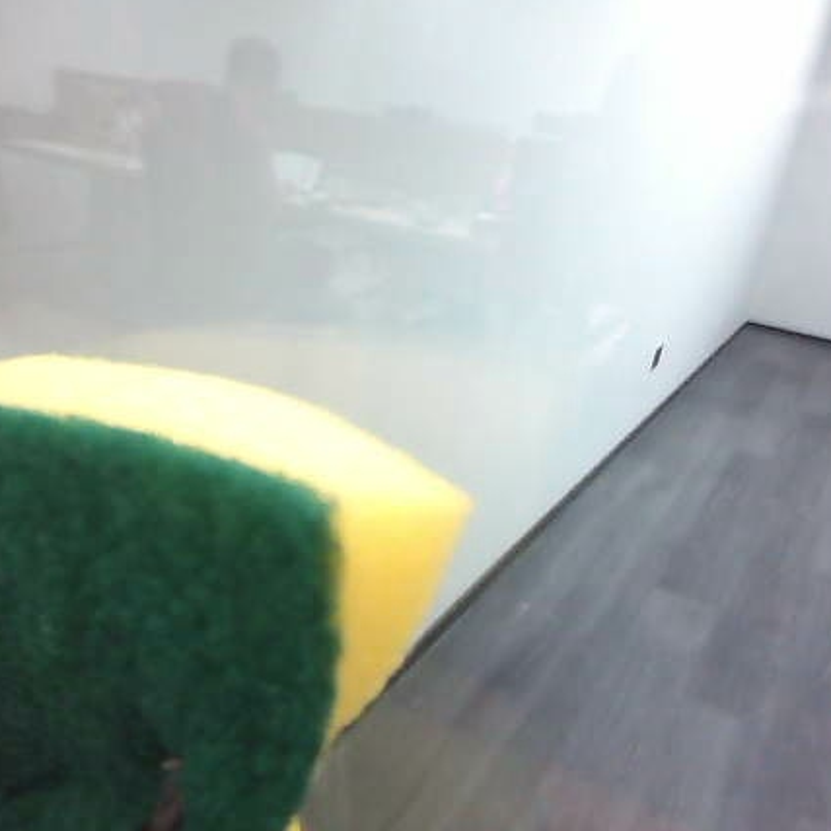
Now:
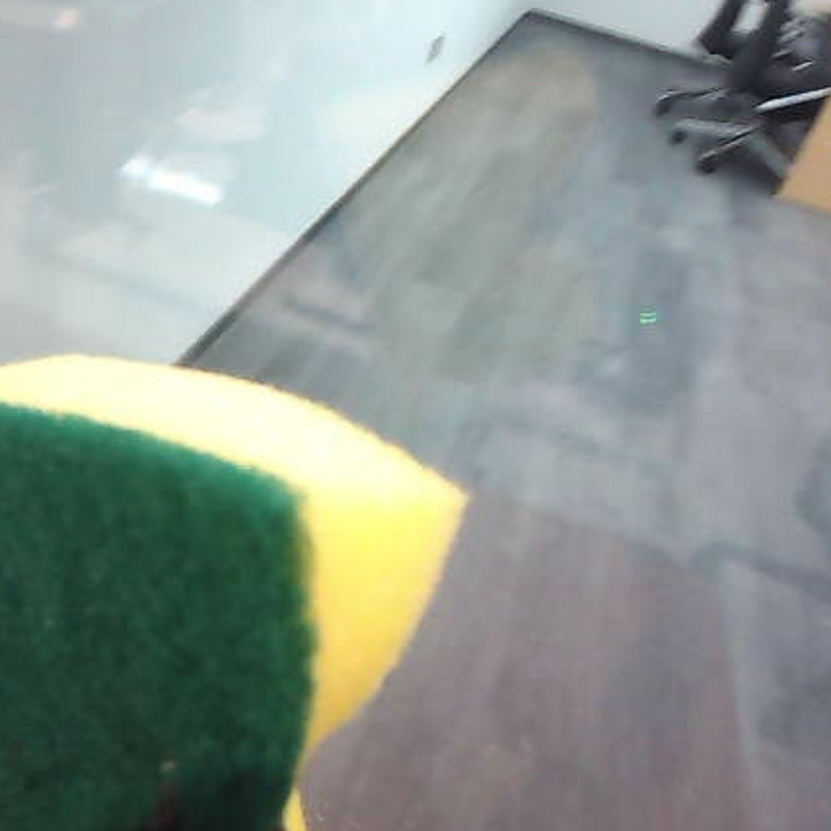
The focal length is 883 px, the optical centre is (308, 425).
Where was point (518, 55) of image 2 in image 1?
[742, 362]
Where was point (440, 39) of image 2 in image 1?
[660, 350]
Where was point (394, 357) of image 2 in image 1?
[635, 677]
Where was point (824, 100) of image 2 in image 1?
out of view
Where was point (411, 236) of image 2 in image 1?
[644, 541]
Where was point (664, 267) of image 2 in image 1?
out of view
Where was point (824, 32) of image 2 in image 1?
out of view
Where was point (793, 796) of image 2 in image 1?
out of view
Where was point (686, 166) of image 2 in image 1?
out of view
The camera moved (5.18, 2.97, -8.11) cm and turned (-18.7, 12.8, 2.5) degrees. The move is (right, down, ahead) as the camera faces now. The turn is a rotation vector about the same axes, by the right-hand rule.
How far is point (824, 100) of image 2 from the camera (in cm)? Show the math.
Same point in image 1: out of view, so can't triangulate
Depth by eye ~ 373.6 cm
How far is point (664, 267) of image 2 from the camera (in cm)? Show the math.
Same point in image 1: out of view, so can't triangulate
Depth by eye ~ 305.8 cm
